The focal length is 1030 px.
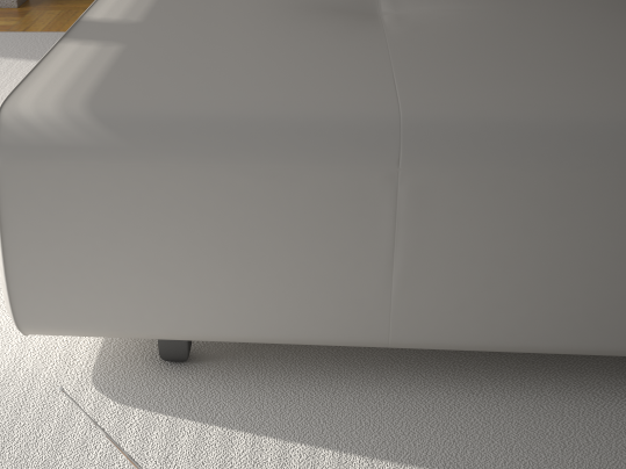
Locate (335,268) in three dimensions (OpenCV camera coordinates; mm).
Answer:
(36, 58, 1746)

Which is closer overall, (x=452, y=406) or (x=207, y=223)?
(x=207, y=223)

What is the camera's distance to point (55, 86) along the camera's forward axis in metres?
1.79

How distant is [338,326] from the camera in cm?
180

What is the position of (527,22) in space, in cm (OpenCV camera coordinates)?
(45, -45, 222)

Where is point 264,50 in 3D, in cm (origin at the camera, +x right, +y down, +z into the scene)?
(-10, -36, 201)

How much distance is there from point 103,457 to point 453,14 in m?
1.25

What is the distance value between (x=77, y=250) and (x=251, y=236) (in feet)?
0.99

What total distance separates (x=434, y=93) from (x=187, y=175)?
17.5 inches

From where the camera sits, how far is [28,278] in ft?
5.78

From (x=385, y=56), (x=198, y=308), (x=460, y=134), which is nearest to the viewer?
(x=460, y=134)

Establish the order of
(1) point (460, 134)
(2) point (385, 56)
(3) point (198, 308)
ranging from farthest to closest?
(2) point (385, 56), (3) point (198, 308), (1) point (460, 134)

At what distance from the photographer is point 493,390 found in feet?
6.20

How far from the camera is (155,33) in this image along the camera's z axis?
2.14 metres

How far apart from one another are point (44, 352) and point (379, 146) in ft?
2.57

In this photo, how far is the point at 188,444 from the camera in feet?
5.63

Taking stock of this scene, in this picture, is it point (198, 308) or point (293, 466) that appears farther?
point (198, 308)

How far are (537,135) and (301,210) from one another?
1.28ft

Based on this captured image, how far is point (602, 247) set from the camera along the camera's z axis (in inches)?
67.8

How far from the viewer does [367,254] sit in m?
1.73

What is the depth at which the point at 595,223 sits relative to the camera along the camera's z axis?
5.59 ft

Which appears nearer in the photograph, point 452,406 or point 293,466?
point 293,466

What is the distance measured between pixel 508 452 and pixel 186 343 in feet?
1.97
